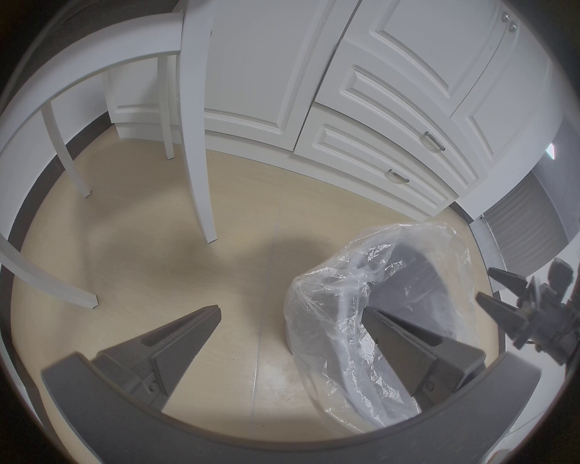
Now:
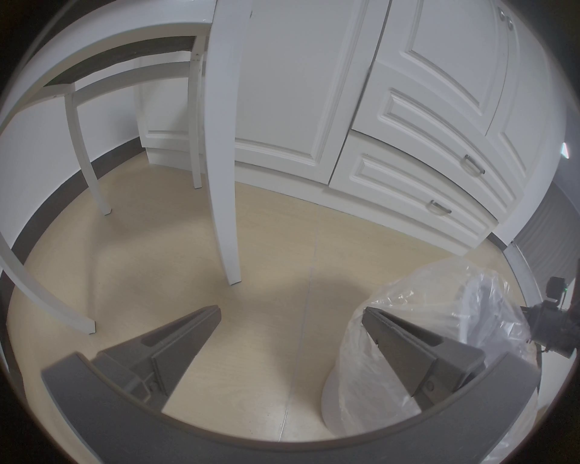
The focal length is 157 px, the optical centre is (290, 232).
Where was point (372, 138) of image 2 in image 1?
[334, 110]
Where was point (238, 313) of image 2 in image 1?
[216, 265]
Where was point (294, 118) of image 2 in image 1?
[261, 90]
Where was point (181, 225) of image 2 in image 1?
[159, 195]
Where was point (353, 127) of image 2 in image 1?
[316, 100]
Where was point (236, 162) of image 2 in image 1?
[206, 131]
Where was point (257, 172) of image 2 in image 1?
[226, 140]
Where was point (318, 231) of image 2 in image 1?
[283, 194]
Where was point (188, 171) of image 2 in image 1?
[159, 142]
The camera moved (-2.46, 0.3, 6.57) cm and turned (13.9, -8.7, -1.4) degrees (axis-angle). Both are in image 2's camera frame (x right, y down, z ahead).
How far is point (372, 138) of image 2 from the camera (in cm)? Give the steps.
In image 1: (334, 110)
Lens distortion: too large to triangulate
Depth by eye ~ 33.5 cm
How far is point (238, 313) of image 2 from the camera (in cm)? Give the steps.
In image 1: (216, 265)
Lens distortion: too large to triangulate
Depth by eye ~ 25.6 cm
